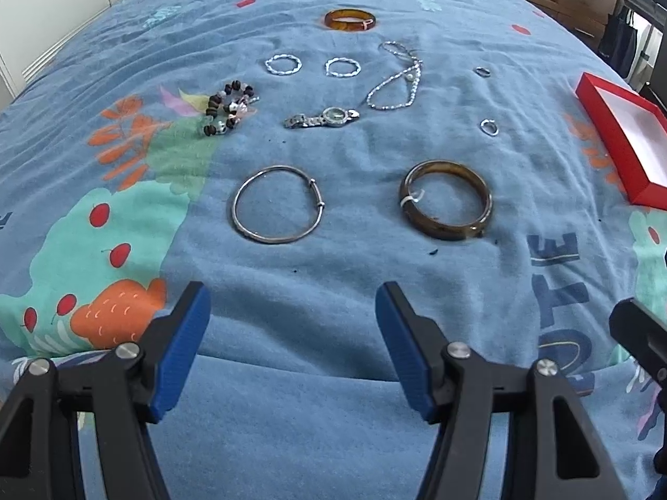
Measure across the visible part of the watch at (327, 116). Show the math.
Physical size ~ 6.6 cm
Endpoints: (288, 118), (359, 115)
Size in the image = sqrt((359 - 288)**2 + (118 - 115)**2) = 71 px
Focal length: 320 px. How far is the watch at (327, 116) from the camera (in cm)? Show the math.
Distance = focal length * physical size / size in the image = 320 * 6.6 / 71 = 29.7 cm
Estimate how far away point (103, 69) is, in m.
0.414
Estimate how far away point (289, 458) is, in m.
0.128
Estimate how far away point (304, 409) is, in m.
0.149
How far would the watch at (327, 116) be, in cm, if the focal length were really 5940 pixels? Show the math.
Distance = focal length * physical size / size in the image = 5940 * 6.6 / 71 = 552.2 cm
